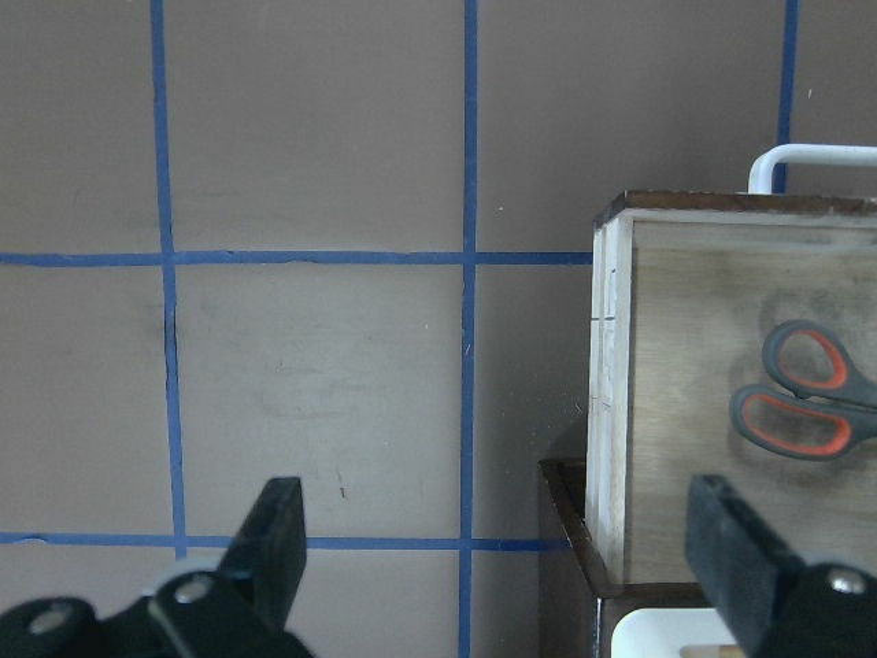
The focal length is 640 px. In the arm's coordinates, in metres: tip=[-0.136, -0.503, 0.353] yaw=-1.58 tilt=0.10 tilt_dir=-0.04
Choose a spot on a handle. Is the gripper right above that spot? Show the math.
Handle: pixel (851, 425)
Where the gripper would land: (473, 331)
Offset right in the picture ≈ 0.228 m
Offset up in the picture ≈ -0.047 m
Picture right, in the arm's axes = (cos(yaw), sin(yaw)) = (cos(-1.58), sin(-1.58)) = (-0.009, -1.000)
Picture up, in the arm's axes = (-sin(yaw), cos(yaw)) = (1.000, -0.009)
Move = offset right × picture right + offset up × picture up = 0.228 × (-0.009, -1.000) + (-0.047) × (1.000, -0.009) = (-0.049, -0.228) m
Goal = tip + move = (-0.136, -0.503) + (-0.049, -0.228) = (-0.185, -0.731) m
Distance to move = √((-0.049)² + (-0.228)²) = 0.233 m
Lined up (within 0.02 m)? 0.233 ≥ 0.02, so no
